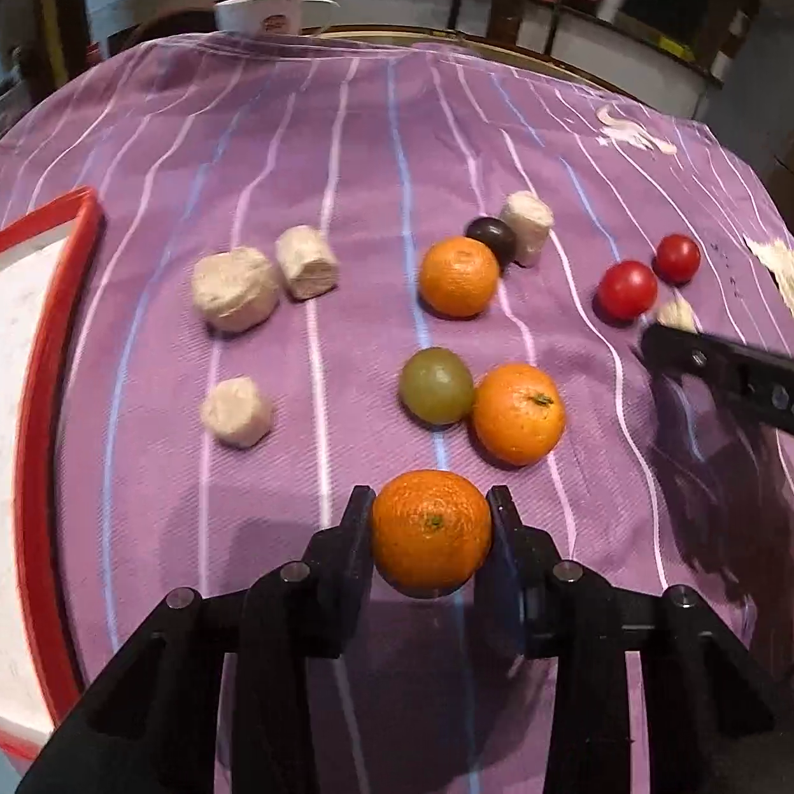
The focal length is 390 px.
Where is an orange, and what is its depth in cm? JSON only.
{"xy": [432, 531], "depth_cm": 9.7}
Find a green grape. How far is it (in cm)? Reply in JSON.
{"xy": [437, 385], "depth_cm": 13.2}
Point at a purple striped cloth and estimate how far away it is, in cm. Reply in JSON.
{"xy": [370, 158], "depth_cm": 21.0}
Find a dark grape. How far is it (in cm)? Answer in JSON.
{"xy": [492, 239], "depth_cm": 16.8}
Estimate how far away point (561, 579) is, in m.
0.07
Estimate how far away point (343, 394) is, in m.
0.15
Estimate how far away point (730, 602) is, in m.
0.12
